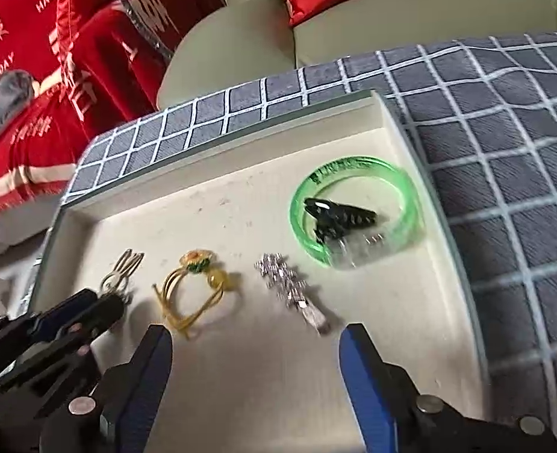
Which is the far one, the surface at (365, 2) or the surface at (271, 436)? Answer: The more distant is the surface at (365, 2).
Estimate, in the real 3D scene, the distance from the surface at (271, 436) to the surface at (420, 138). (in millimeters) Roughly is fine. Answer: Straight line: 208 mm.
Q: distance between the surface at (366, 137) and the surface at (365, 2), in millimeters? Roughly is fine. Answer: 502 mm
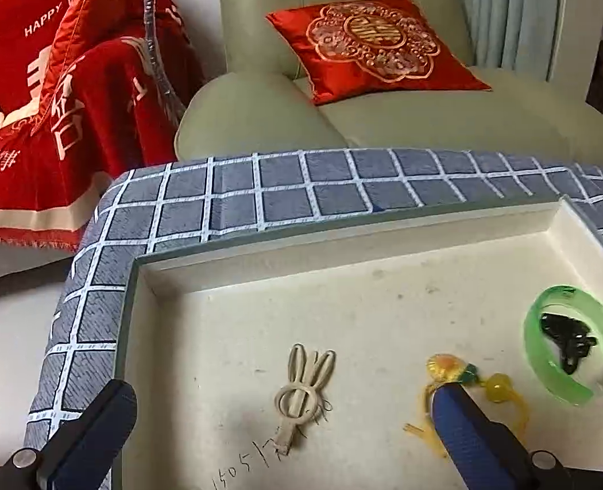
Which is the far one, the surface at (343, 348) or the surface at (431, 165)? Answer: The more distant is the surface at (431, 165).
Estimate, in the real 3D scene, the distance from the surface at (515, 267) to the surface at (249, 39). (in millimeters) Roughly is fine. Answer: Straight line: 907 mm.
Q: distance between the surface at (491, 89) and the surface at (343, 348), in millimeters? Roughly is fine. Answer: 795 mm
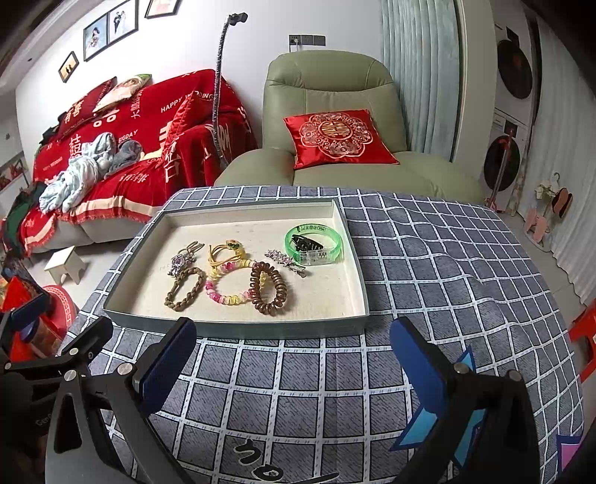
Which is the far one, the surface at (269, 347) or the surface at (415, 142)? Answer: The more distant is the surface at (415, 142).
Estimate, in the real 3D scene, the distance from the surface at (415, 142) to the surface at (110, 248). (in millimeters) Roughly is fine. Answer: Straight line: 2049 mm.
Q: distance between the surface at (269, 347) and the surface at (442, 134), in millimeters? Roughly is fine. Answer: 1204 mm
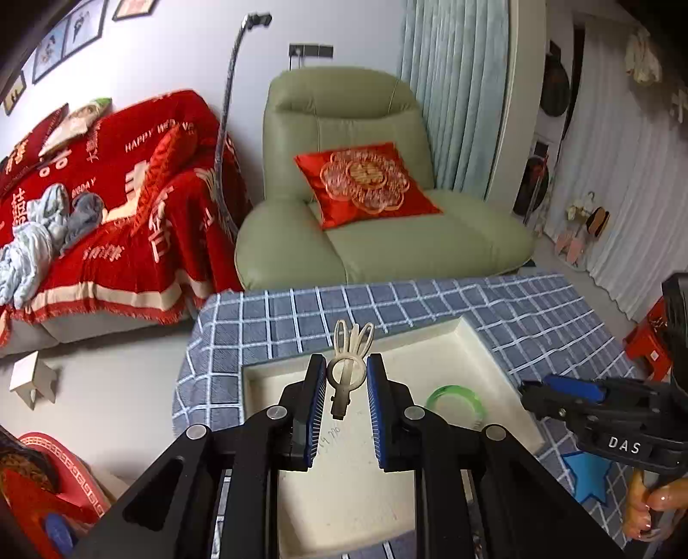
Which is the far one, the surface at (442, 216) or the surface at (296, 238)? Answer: The more distant is the surface at (442, 216).
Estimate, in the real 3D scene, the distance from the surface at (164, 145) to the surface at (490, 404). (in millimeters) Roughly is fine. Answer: Straight line: 1036 mm.
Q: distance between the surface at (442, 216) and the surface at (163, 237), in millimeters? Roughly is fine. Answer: 872 mm
